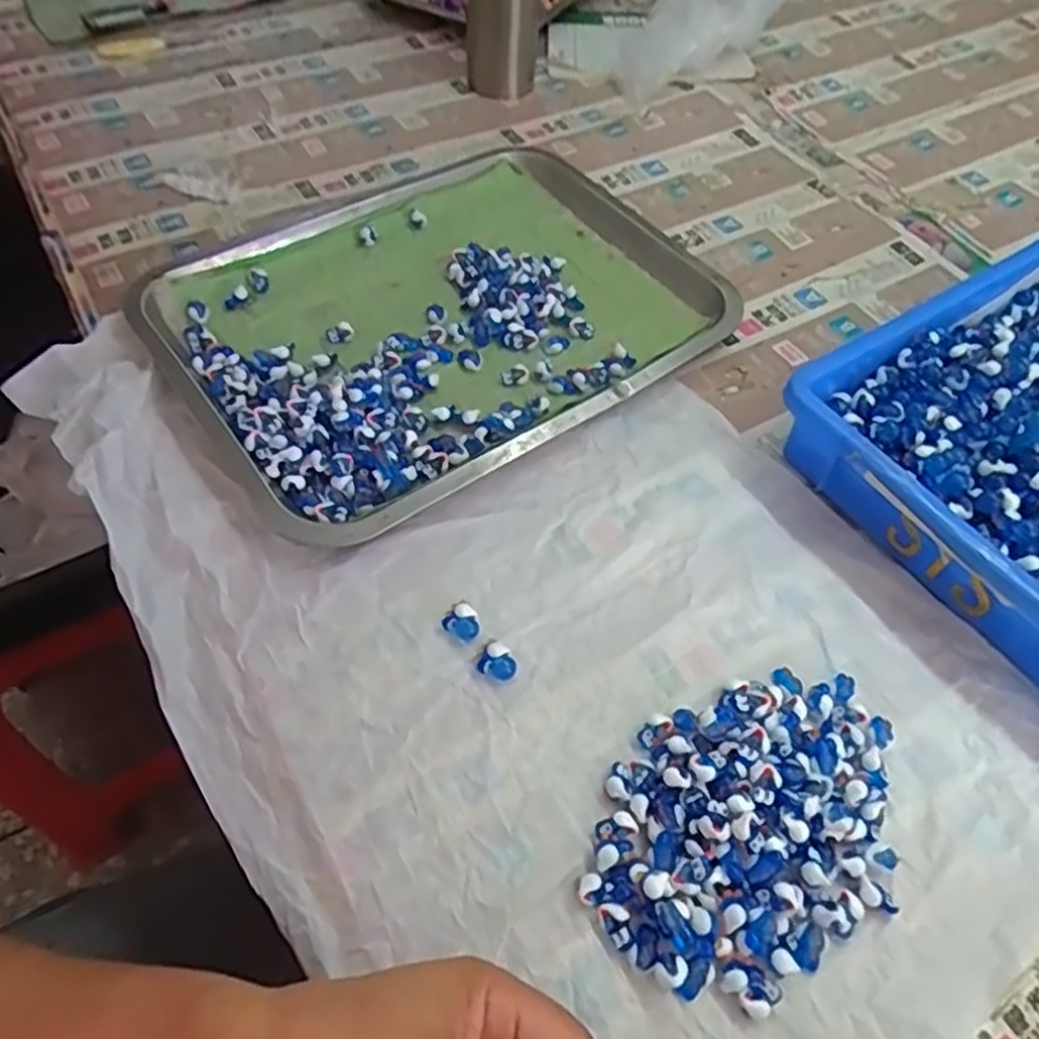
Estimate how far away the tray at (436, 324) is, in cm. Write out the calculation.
Endpoints: (216, 455), (647, 220)
Real span ~ 33.4 cm
Span in pixels = sqrt((647 - 216)**2 + (455 - 220)**2) = 491 px
Focal length ~ 740 px
Distance = focal length * real span / span in pixels = 740 * 33.4 / 491 = 50.3 cm
